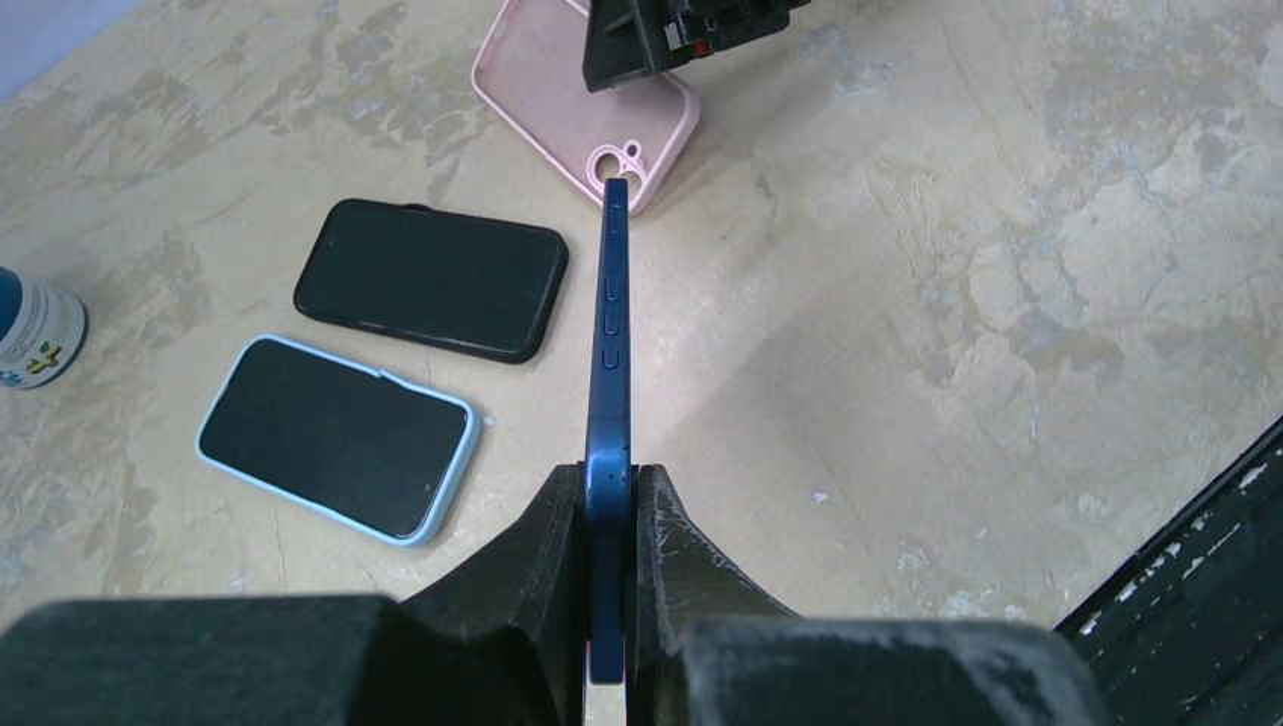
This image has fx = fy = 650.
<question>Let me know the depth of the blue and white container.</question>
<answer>37.2 cm</answer>
